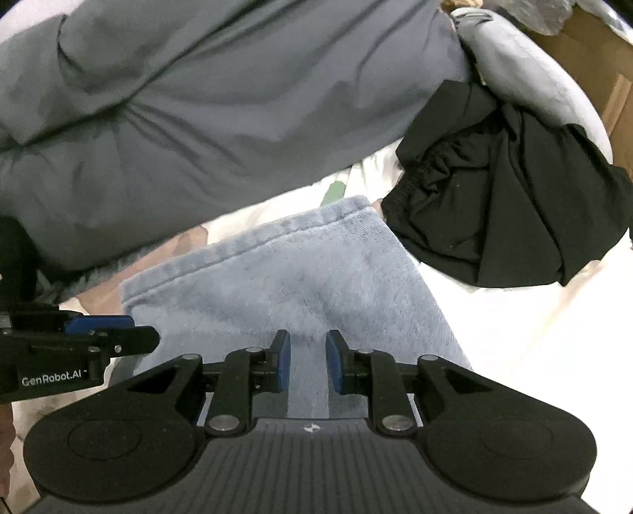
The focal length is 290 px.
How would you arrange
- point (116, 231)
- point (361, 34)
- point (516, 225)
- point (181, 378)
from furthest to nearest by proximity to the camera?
point (116, 231) → point (361, 34) → point (516, 225) → point (181, 378)

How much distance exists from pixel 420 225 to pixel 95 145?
1.204ft

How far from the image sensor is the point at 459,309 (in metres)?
0.226

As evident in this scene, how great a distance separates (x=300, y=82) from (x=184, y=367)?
29.5 centimetres

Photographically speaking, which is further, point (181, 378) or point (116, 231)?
point (116, 231)

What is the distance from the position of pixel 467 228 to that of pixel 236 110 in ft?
0.835

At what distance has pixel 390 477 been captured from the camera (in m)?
0.040

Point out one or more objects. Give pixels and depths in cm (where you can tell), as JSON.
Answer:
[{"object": "black garment", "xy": [506, 206], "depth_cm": 21.8}, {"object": "light blue jeans", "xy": [285, 273]}]

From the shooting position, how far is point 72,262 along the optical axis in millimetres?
301

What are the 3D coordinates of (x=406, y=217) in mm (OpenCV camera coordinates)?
(90, -49, 276)

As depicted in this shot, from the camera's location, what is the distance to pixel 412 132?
0.959 feet

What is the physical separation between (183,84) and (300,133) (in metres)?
0.141

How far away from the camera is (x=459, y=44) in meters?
0.257

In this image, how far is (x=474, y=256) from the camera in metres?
0.221

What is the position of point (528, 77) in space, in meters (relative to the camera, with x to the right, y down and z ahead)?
(0.228, -0.202, 0.199)

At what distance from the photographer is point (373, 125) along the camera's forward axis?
31.3 cm

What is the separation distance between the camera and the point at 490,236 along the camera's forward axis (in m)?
0.215

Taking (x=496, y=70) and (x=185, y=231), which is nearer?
(x=496, y=70)
